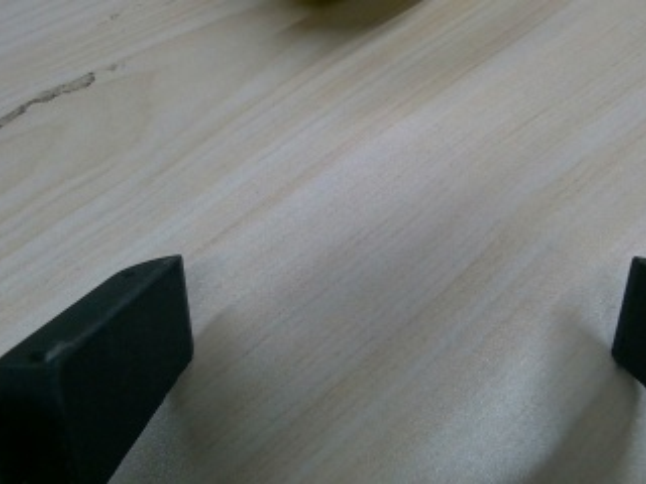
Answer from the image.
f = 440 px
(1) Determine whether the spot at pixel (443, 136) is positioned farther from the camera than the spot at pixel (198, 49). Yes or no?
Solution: No.
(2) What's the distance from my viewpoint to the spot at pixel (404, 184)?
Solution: Roughly 4.6 inches.
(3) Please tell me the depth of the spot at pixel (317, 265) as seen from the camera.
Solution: Roughly 4.3 inches.
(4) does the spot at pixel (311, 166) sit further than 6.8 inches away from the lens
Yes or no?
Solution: No.
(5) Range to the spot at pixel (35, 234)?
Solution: Roughly 4.7 inches.
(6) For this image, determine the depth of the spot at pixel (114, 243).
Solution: Roughly 4.6 inches.
